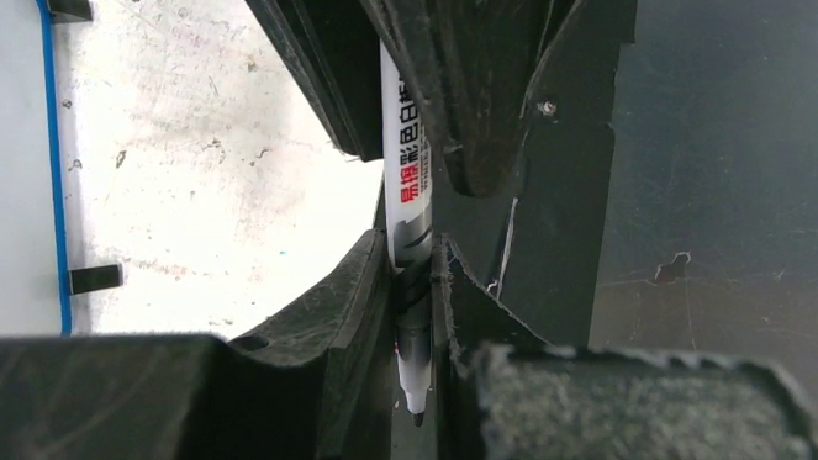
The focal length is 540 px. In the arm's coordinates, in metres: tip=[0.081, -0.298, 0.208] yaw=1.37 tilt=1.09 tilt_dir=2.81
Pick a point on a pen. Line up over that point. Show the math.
Pen: pixel (405, 146)
Going straight down, the gripper lands at: (347, 266)
Offset right in the image ≈ -0.010 m (measured in the arm's xy plane; from this camera angle, the point appears right of the landing spot)
Offset up in the image ≈ 0.016 m
Image right, in the arm's axes = (cos(yaw), sin(yaw)) = (cos(1.37), sin(1.37)) = (0.199, 0.980)
Image up, in the arm's axes = (-sin(yaw), cos(yaw)) = (-0.980, 0.199)
Move = offset right * image right + offset up * image up = -0.010 * (0.199, 0.980) + 0.016 * (-0.980, 0.199) = (-0.018, -0.007) m
New position = tip + move = (0.081, -0.298) + (-0.018, -0.007) = (0.063, -0.305) m
Length of the move = sqrt((-0.018)^2 + (-0.007)^2) = 0.019 m
Lined up before moving (within 0.02 m)? 0.019 < 0.02, so yes
